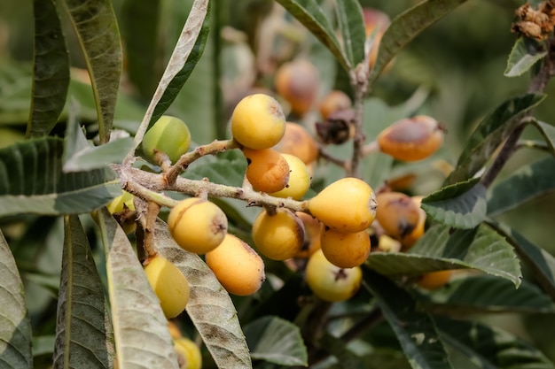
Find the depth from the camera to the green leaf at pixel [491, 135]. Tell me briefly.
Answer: Somewhere near 787 mm.
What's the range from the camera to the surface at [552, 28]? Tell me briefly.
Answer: Looks like 803 mm.
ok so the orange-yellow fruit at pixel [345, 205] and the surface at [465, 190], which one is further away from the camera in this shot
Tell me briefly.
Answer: The surface at [465, 190], by depth.
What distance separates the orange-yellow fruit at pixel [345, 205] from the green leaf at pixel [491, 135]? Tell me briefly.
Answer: roughly 168 mm
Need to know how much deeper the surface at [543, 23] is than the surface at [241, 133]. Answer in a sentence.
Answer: The surface at [543, 23] is farther by 130 mm.
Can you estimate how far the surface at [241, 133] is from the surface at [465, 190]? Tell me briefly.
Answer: Looks like 186 mm.
